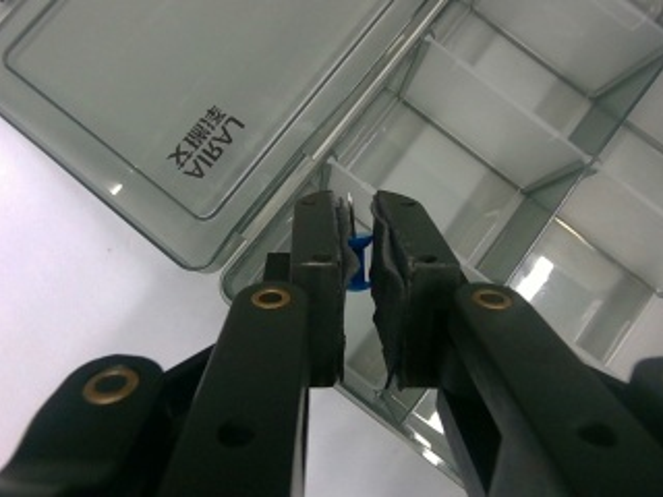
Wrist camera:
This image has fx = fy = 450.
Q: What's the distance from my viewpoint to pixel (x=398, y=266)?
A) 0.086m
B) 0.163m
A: A
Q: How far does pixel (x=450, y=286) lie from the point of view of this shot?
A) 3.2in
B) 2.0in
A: A
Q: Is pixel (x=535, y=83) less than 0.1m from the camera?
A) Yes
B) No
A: B
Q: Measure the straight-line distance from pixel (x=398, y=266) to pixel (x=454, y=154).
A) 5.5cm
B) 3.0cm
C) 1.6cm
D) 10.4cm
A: D
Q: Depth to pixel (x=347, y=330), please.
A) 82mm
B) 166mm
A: B
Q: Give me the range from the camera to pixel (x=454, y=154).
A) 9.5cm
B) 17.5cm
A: B
